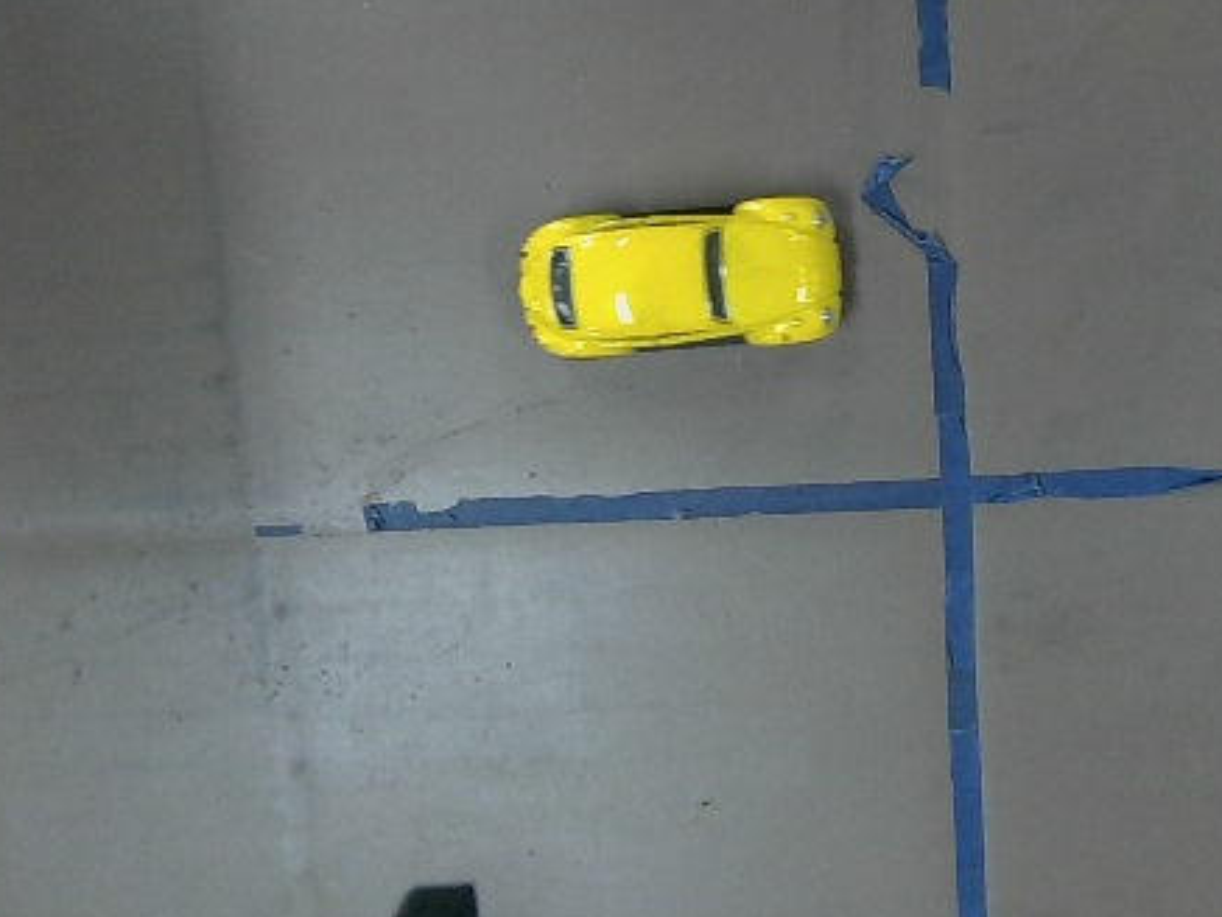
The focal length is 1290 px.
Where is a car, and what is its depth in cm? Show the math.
Pixel: (750, 272)
Edges: (520, 287), (841, 267)
Size in pixels = √((841 − 520)² + (287 − 267)²) = 322 px
True size ≈ 10.7 cm
Depth = focal length × true size ÷ size in pixels = 1290 × 10.7 ÷ 322 = 42.9 cm
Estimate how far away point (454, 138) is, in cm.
44.4
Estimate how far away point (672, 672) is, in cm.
46.1
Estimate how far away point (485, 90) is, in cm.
44.1
